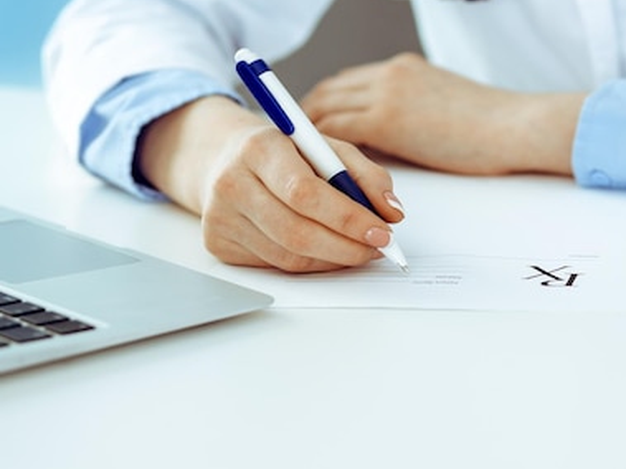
Determine the length of the blue pen clip at (263, 93). I need it in cm.
Around 4.2 cm long.
What length does the pen at (304, 134) have? I need it in cm.
13.1 cm end to end.
I'd like to know the width of the pen at (304, 134). I need it in cm.
Around 1.2 cm across.
How wide does the hand have to open to take the blue pen clip at (263, 93)? I need it in cm.
I'd estimate 0.7 cm.
